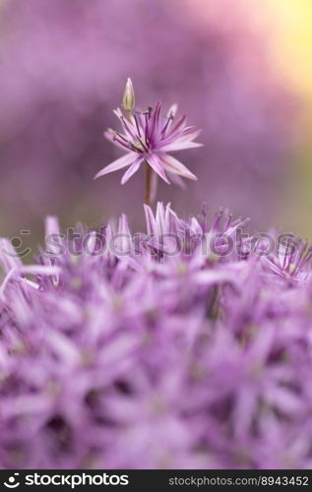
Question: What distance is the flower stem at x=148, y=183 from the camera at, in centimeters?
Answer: Roughly 30.8 centimeters.

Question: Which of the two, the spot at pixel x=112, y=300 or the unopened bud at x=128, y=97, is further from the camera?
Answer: The unopened bud at x=128, y=97.

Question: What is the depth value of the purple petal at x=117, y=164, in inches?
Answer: Roughly 12.0 inches.

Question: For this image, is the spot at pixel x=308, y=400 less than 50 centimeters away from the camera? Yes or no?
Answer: Yes.

